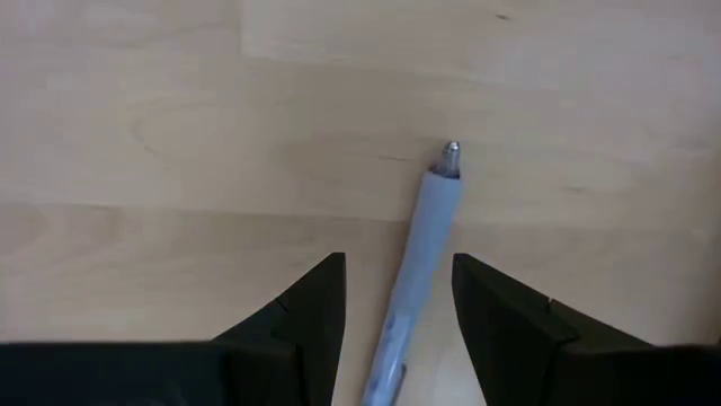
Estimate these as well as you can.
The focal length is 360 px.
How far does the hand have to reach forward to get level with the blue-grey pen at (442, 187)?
20 millimetres forward.
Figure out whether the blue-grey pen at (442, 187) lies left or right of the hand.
Right, judging by the image.
